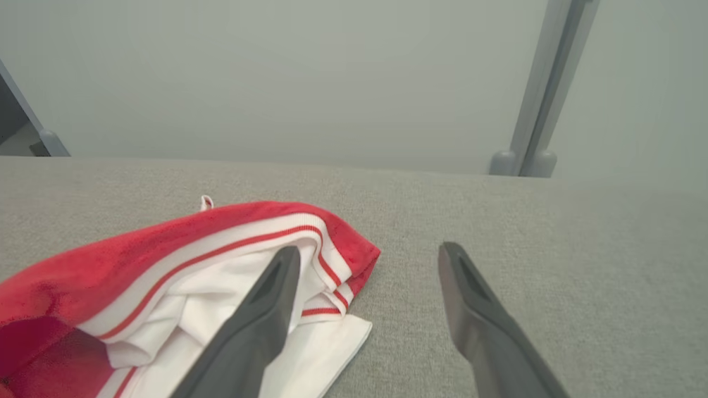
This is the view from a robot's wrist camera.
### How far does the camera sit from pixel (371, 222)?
10.9 inches

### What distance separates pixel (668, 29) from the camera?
17.1 inches

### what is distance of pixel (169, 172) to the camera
13.9 inches

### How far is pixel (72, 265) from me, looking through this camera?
5.6 inches

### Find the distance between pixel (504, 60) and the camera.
19.5 inches

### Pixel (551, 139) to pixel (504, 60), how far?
6.4 inches

